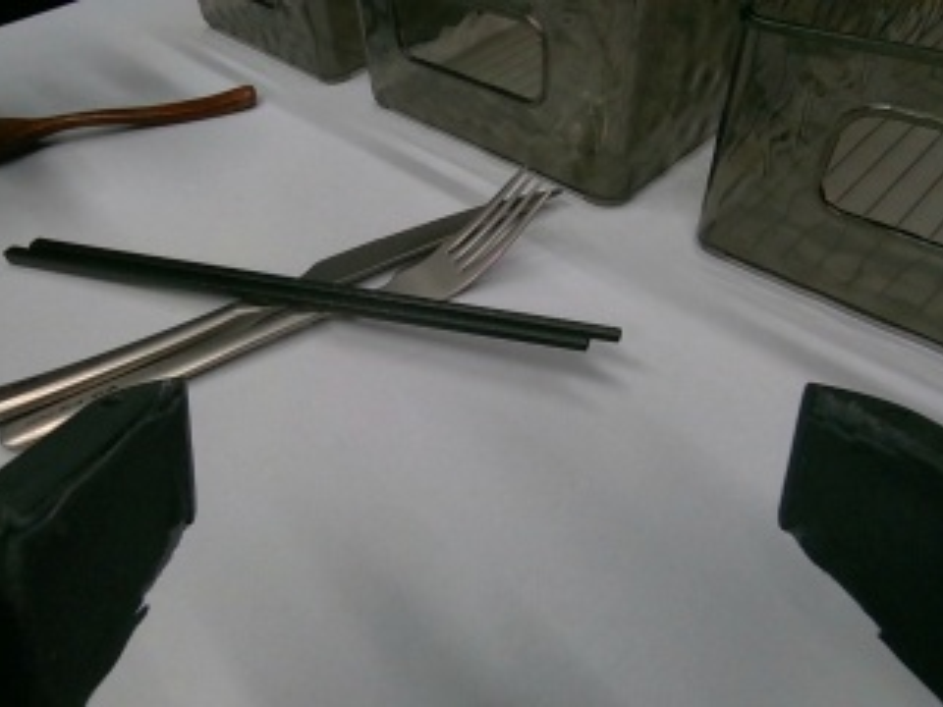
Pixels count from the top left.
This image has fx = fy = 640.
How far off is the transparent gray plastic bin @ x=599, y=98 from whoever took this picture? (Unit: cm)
21.6
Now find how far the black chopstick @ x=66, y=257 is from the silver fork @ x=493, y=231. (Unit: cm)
17.0
